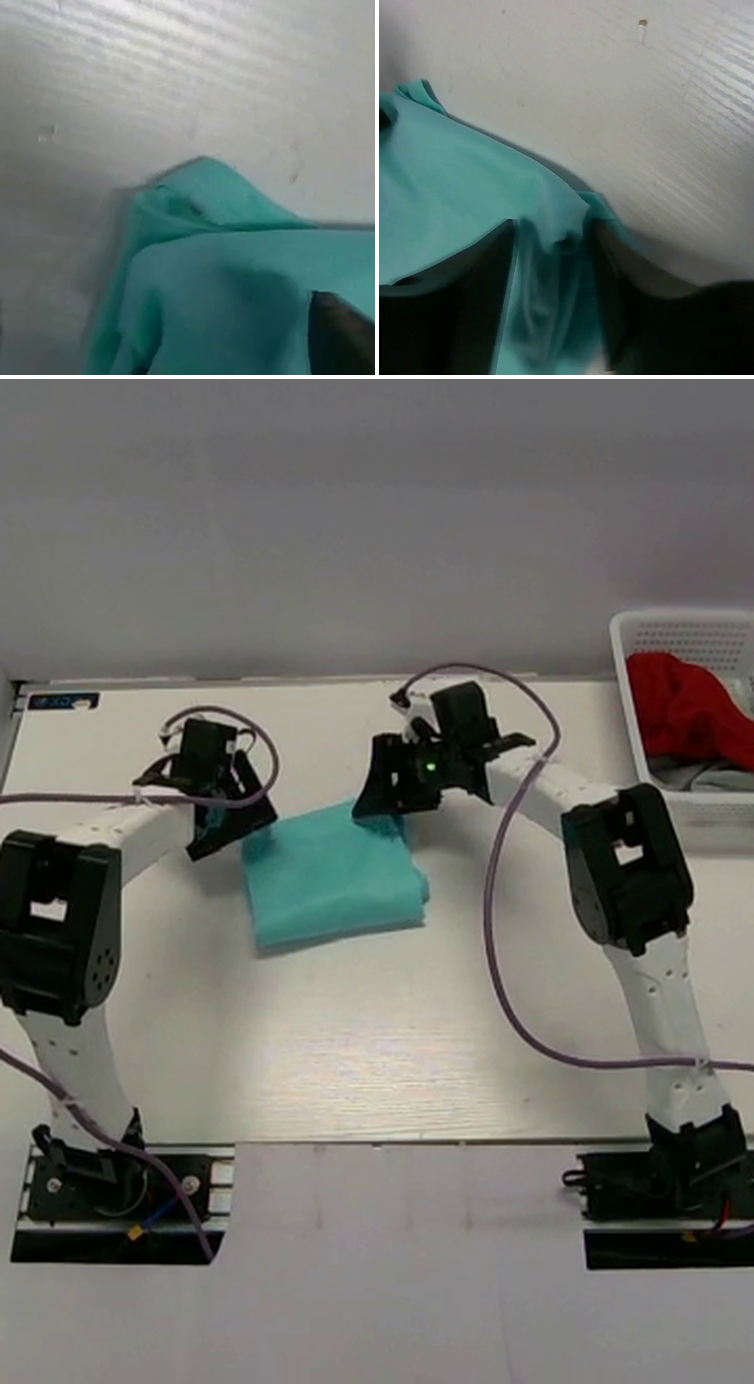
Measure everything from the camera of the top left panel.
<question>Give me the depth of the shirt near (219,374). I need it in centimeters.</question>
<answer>15.5 centimeters</answer>
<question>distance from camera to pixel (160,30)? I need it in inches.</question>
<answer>6.3 inches</answer>
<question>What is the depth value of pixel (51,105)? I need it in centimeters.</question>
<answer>15.8 centimeters</answer>
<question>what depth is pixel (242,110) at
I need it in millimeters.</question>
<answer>171 millimeters</answer>
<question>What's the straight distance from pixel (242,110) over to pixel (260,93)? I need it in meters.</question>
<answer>0.006 meters</answer>
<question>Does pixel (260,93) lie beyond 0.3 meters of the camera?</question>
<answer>No</answer>
